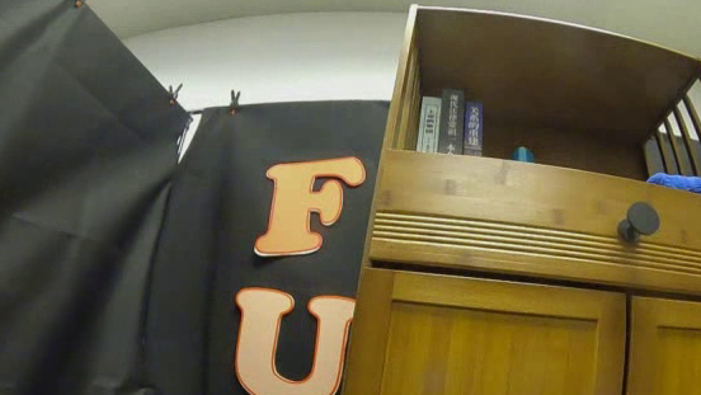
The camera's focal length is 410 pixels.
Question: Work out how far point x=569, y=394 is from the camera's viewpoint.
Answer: 302 millimetres

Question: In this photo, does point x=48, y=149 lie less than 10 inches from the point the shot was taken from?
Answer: No

